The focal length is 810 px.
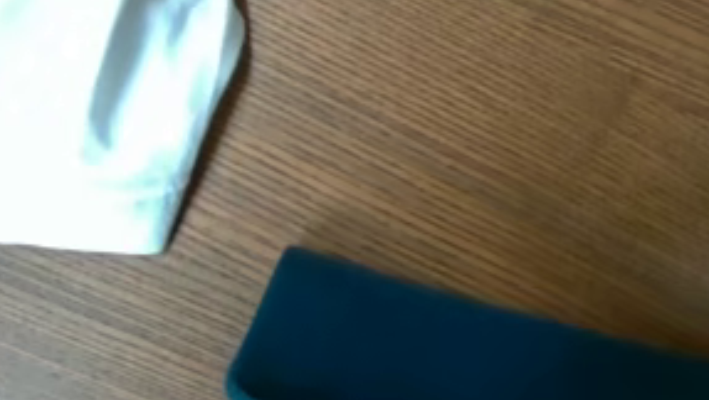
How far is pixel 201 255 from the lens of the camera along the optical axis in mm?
233

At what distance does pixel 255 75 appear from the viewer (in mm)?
229

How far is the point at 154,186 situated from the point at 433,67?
8.3 cm

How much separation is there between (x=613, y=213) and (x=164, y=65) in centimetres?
13.1

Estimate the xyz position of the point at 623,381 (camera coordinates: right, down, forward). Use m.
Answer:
(0.079, 0.053, 0.229)

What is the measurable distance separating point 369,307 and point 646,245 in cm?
8.3

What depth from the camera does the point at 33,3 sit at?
0.629ft

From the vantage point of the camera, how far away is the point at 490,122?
22.9 cm

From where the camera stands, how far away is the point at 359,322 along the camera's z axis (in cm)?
22.9

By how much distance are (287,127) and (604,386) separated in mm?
118

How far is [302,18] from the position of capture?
22.7cm

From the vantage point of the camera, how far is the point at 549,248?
0.232 meters

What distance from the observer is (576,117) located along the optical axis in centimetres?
22.8

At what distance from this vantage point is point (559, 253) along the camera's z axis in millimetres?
232

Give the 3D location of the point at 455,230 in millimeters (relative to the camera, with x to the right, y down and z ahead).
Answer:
(30, 9, 232)

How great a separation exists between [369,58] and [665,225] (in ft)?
0.325

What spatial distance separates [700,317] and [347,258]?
0.352 feet

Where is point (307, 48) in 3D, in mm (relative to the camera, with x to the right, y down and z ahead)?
(-13, -42, 228)
